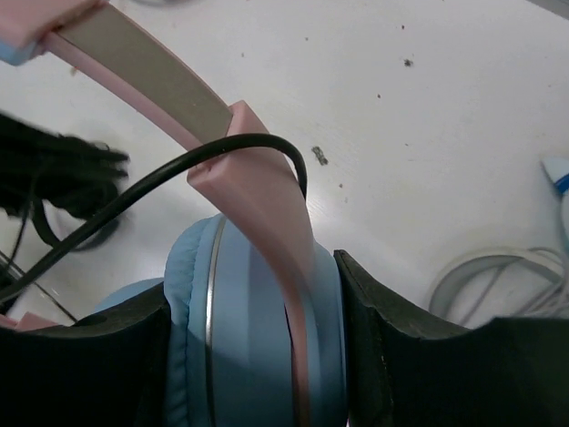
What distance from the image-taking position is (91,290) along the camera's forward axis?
0.52 metres

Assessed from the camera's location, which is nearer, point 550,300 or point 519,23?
point 550,300

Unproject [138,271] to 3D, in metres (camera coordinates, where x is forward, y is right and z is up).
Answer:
(0.507, -0.205, -0.082)

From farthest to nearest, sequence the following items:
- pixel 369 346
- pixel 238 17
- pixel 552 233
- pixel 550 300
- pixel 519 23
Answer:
pixel 238 17 > pixel 519 23 > pixel 552 233 > pixel 550 300 > pixel 369 346

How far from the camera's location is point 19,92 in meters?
0.58

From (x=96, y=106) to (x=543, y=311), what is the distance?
2.086ft

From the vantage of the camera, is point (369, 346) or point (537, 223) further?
point (537, 223)

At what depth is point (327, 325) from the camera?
101 millimetres

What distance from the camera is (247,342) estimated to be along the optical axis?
0.09m

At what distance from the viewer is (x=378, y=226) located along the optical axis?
1.479 feet

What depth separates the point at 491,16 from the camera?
448 mm

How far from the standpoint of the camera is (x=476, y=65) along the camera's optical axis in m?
0.45

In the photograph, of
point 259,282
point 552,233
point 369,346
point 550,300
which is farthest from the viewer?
point 552,233

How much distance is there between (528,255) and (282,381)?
37.9cm

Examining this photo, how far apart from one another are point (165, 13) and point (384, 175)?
410 millimetres

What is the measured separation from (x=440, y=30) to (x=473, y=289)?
0.33 metres

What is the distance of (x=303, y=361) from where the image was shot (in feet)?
0.30

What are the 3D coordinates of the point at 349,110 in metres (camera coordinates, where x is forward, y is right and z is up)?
(0.472, 0.086, 0.137)

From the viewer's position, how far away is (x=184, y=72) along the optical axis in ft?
0.26

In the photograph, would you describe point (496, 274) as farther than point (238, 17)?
No

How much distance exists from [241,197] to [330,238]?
1.273ft

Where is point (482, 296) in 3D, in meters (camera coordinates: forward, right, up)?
(0.419, 0.237, -0.099)

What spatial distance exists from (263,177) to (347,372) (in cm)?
5.9
